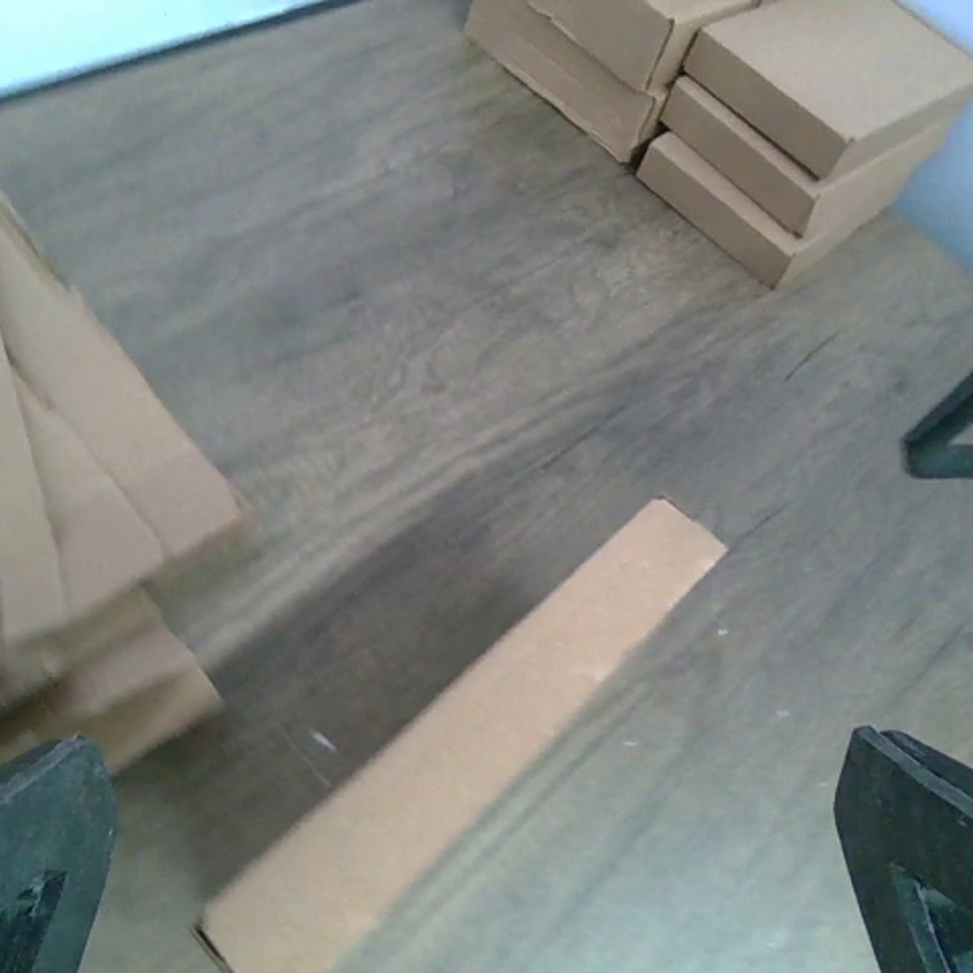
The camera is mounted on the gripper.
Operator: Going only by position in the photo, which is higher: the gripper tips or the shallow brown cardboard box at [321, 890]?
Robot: the gripper tips
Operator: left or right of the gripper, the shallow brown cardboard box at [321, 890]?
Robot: left
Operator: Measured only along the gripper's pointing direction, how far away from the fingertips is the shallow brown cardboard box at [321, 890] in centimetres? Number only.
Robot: 6.7
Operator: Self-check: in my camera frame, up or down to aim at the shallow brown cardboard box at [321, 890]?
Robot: down
